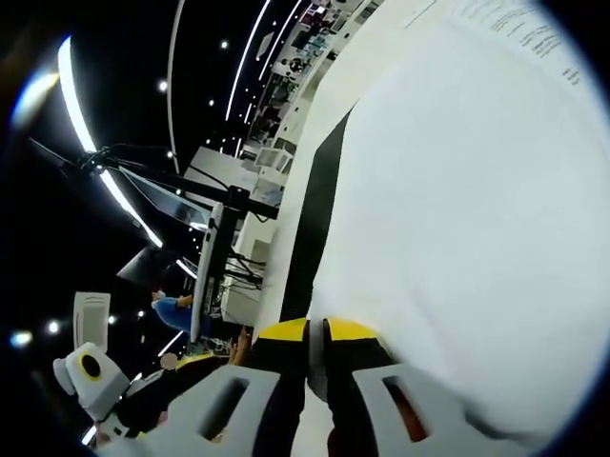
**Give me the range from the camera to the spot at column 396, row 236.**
100 mm

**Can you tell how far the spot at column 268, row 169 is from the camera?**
3236 mm

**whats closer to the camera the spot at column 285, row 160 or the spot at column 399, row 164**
The spot at column 399, row 164

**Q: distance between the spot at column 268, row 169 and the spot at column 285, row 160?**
385 mm

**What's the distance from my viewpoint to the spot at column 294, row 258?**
250 mm

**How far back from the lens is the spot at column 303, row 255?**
226 mm

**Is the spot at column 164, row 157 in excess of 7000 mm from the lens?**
No

